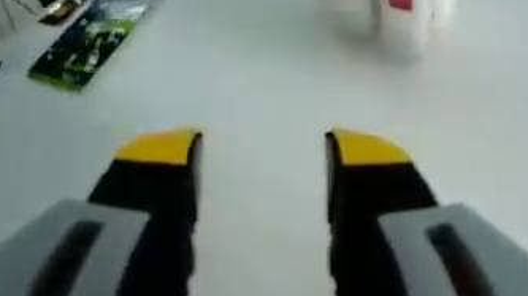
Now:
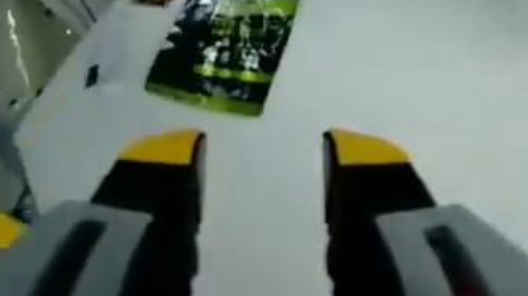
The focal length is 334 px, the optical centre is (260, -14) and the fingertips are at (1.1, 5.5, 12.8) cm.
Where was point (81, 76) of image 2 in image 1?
out of view
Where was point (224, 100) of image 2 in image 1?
[69, 83]
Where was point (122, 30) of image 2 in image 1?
[26, 40]
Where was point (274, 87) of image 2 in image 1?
[96, 76]
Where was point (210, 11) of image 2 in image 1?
[83, 29]
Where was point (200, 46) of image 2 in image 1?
[69, 51]
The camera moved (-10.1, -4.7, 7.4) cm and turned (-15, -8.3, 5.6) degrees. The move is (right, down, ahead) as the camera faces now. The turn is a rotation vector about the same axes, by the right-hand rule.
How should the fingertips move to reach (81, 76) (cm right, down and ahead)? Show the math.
Same point in image 1: out of view, so can't triangulate
Depth ≈ 30.0 cm
Right of the camera ≈ -18.6 cm
Down from the camera ≈ 9.4 cm
From the fingertips = (right, down, depth) - fingertips = (-18.6, 9.4, 30.0) - (1.1, 5.5, 12.8) = (-19.7, 3.9, 17.2) cm
Is that point where the fingertips would close? no
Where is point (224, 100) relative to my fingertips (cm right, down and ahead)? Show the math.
Same point in image 1: (69, 83)
Lens distortion: too large to triangulate
Depth ≈ 21.6 cm
Right of the camera ≈ -2.5 cm
Down from the camera ≈ 7.8 cm
From the fingertips = (right, down, depth) - fingertips = (-2.5, 7.8, 21.6) - (1.1, 5.5, 12.8) = (-3.6, 2.3, 8.8) cm
Is that point where the fingertips would close? no
